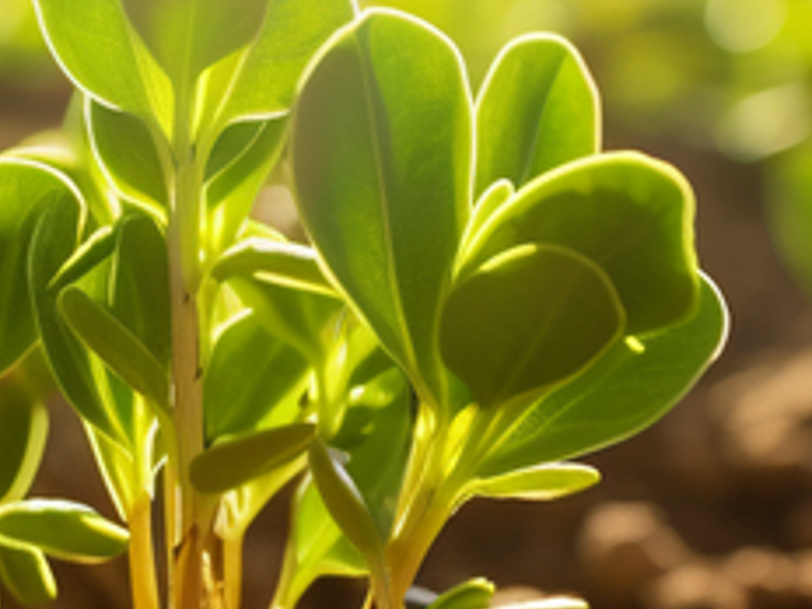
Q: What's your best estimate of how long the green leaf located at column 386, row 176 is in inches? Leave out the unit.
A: 1.2
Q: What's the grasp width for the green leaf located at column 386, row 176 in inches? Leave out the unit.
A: 0.5
